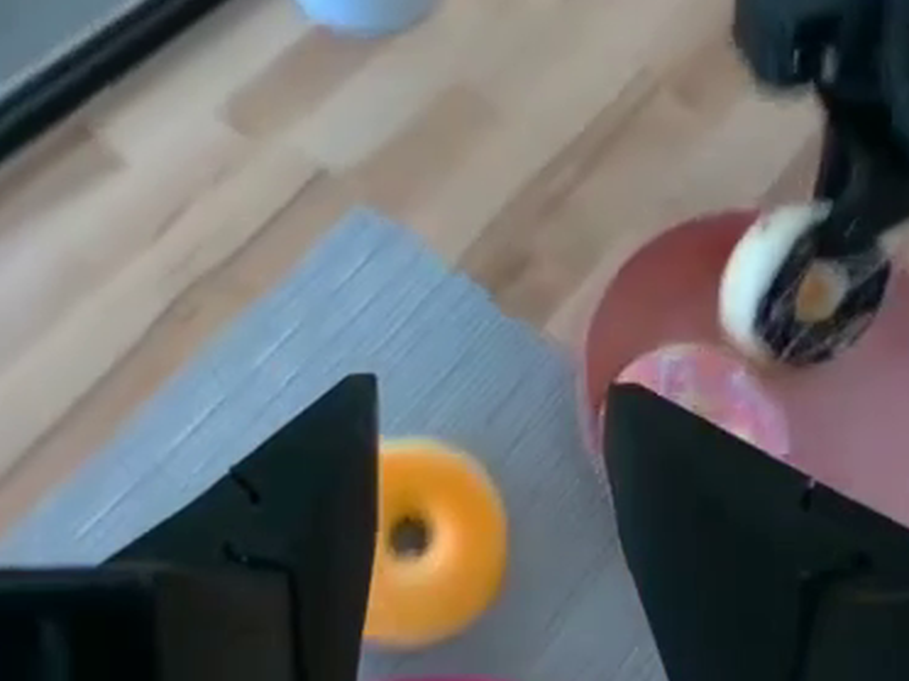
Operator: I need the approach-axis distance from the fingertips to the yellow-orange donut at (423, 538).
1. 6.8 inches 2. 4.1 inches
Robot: 1. 6.8 inches
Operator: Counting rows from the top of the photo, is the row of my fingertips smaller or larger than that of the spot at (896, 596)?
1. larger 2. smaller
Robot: 2. smaller
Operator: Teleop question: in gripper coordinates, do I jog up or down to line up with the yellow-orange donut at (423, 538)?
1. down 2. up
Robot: 1. down
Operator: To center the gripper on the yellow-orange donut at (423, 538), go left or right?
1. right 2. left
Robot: 2. left
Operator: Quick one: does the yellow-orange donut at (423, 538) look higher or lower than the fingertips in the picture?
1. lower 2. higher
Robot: 1. lower
